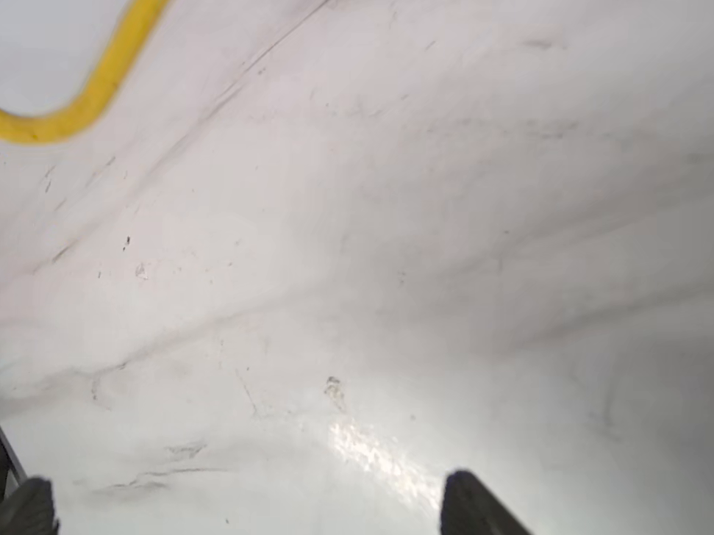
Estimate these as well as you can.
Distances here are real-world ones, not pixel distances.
* **point x=496, y=249 → point x=393, y=3 length:** 85 mm
* **real distance point x=27, y=461 to point x=436, y=56:** 388 mm
* **point x=577, y=67 distance from viewpoint:** 139 mm
* **camera depth of point x=393, y=3:** 170 mm
* **closer one (point x=27, y=461, point x=496, y=249):** point x=496, y=249
